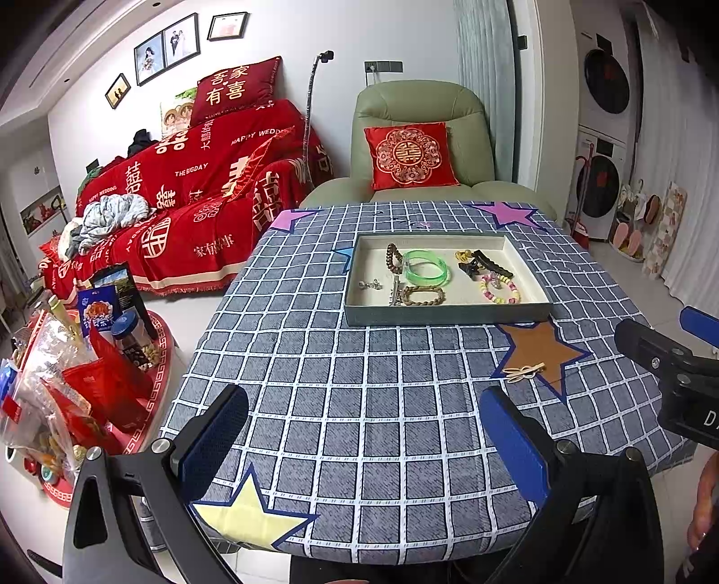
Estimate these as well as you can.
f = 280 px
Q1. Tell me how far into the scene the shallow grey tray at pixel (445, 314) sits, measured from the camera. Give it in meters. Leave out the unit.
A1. 0.339

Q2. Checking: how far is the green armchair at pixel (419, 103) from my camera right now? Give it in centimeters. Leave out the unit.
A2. 116.8

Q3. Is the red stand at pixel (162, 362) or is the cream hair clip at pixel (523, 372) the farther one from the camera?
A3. red stand

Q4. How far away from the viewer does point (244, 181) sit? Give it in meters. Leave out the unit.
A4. 1.147

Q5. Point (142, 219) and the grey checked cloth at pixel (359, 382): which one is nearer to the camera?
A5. grey checked cloth at pixel (359, 382)

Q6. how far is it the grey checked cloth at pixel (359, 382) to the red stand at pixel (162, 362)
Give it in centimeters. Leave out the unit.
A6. 62.0

